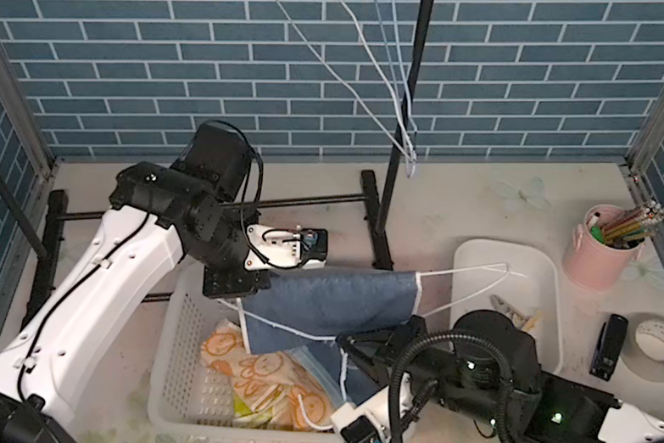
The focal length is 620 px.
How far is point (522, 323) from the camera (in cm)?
99.3
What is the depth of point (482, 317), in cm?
57.8
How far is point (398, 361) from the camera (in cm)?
62.7
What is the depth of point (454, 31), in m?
1.05
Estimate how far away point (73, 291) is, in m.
0.49
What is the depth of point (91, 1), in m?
0.99
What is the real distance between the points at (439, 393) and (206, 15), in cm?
69.2
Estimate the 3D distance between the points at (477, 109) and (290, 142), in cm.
36.9
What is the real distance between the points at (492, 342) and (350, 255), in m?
0.55
